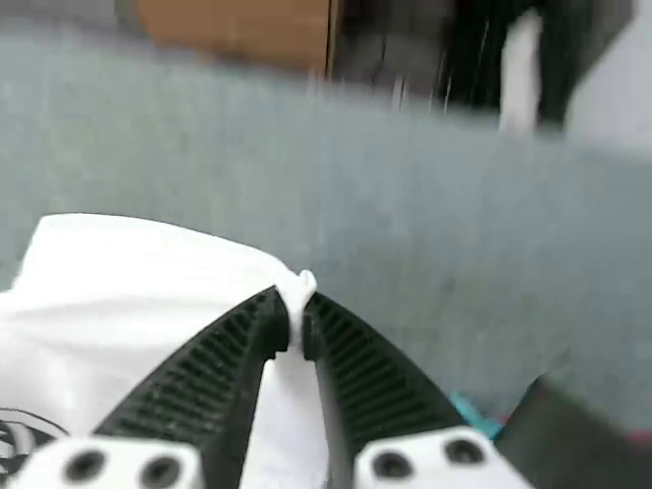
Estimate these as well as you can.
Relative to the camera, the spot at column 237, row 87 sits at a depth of 40.2 cm.
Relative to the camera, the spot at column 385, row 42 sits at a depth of 123.5 cm.
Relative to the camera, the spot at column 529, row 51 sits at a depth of 98.0 cm.
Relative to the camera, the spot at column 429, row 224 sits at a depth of 34.9 cm.
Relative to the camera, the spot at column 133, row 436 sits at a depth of 8.1 cm.
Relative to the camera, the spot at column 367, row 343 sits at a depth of 10.5 cm.
